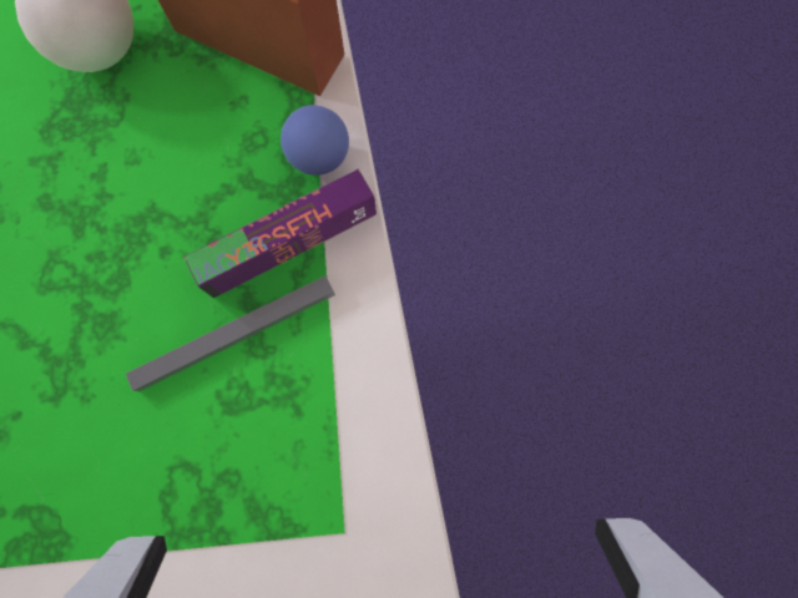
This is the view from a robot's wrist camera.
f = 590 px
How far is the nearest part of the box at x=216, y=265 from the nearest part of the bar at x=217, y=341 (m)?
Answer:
0.021
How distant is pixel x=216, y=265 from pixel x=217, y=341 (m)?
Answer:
0.047
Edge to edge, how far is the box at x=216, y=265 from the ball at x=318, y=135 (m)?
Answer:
0.013
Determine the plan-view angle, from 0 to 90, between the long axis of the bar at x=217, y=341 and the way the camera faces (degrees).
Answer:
64
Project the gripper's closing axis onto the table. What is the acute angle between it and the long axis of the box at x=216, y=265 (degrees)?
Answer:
27
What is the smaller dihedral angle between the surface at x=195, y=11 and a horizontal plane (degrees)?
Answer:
90
